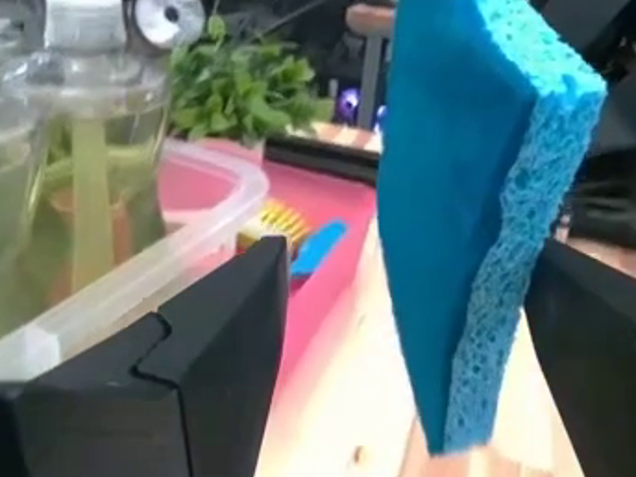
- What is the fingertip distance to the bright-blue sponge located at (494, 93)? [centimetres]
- 3.7 cm
